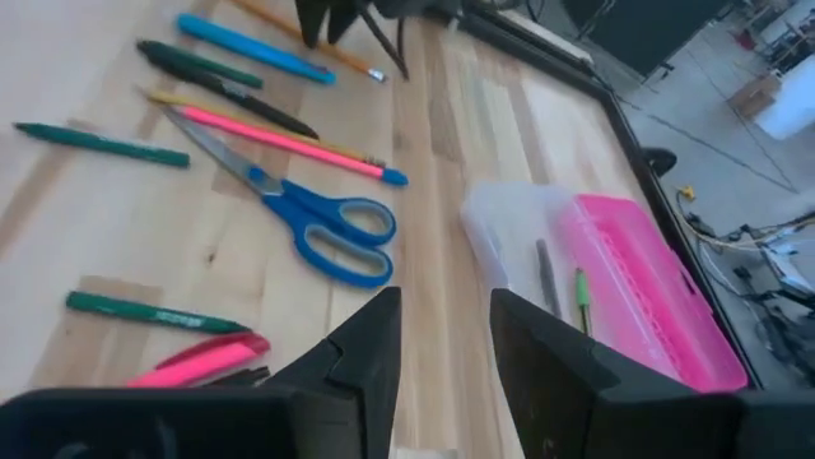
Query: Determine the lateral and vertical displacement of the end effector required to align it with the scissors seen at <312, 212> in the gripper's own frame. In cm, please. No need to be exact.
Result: 8 centimetres to the left; 3 centimetres down
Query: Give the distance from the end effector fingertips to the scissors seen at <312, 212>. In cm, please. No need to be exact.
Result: 20 centimetres
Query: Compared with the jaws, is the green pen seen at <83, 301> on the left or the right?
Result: left
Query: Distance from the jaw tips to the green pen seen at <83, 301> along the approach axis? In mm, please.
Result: 80 millimetres
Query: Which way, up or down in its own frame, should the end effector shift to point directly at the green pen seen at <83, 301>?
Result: down
